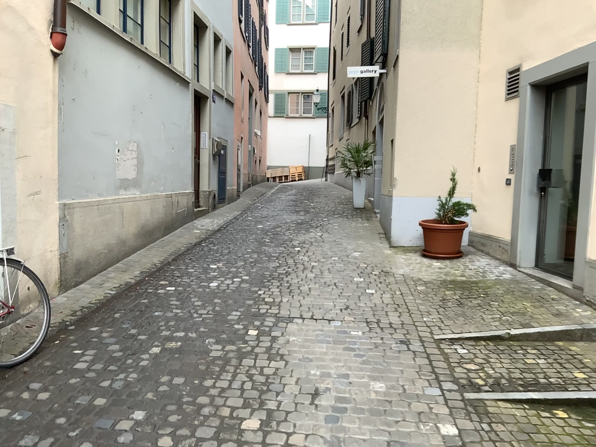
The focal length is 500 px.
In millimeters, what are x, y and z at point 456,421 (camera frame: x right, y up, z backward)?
(881, -1067, -2684)

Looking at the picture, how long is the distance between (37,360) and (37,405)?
2.07 ft

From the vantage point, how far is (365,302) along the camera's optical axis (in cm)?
459

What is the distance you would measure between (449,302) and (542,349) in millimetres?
1074

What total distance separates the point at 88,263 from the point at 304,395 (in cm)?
301

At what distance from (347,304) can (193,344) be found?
5.00 ft

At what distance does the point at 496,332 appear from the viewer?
390 centimetres

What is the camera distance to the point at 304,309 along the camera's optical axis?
4.35 metres

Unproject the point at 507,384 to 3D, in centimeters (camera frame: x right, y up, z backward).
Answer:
(135, -101, -312)

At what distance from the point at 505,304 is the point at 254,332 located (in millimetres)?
2449

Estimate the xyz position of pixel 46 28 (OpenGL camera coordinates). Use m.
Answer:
(-2.01, 1.59, -4.04)

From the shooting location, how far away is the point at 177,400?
280cm

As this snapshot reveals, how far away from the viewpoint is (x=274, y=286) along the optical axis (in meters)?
4.99

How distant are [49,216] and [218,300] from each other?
1.62 metres

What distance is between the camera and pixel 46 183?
163 inches

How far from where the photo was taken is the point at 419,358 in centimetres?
345

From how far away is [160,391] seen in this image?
2900 millimetres

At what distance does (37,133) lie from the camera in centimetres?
398
